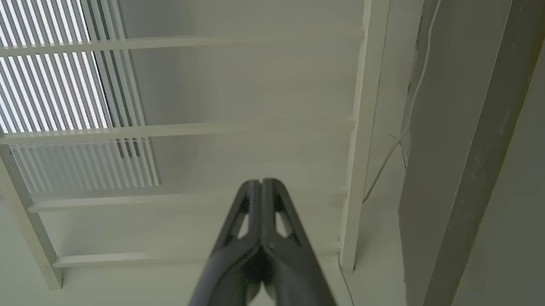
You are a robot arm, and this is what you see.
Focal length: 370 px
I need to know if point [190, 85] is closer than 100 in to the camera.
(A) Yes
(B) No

A

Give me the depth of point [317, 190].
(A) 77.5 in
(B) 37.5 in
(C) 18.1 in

B

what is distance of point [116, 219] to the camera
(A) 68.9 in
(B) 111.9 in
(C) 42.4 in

C

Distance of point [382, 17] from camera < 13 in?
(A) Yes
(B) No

B

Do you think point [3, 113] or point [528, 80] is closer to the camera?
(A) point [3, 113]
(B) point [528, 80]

B

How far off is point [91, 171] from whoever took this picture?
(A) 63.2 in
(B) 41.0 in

B

